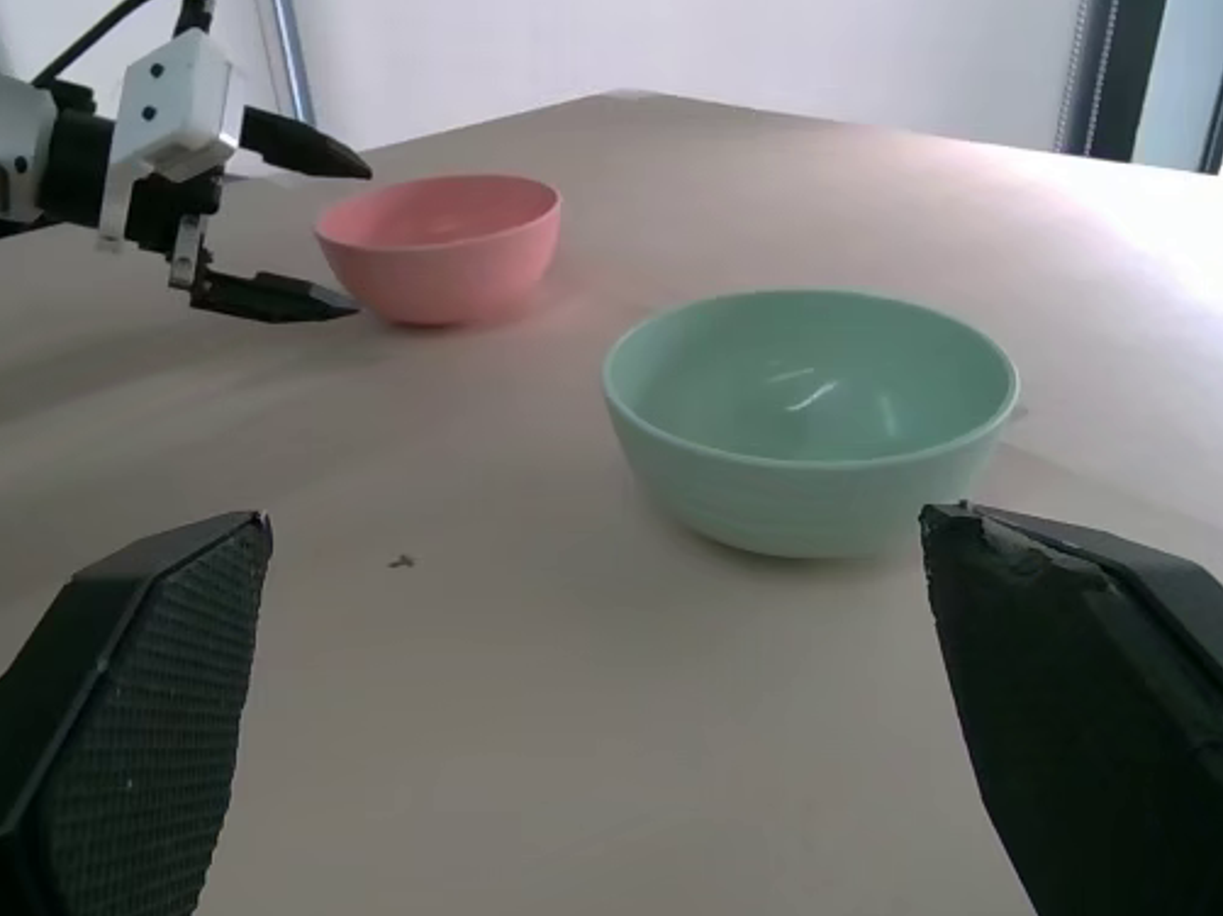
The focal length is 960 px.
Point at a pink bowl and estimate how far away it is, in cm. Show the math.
Pixel: (437, 252)
Edge pixels: (325, 250), (551, 250)
Span in the image = 551 - 325 = 226 px
Actual span ≈ 11.2 cm
Distance from the camera = focal length × actual span / span in the image = 960 × 11.2 / 226 = 47.6 cm
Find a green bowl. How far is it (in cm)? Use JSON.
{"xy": [795, 422], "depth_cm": 36.8}
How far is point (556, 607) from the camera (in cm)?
30.1
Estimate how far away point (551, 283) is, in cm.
53.3
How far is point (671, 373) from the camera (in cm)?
35.0
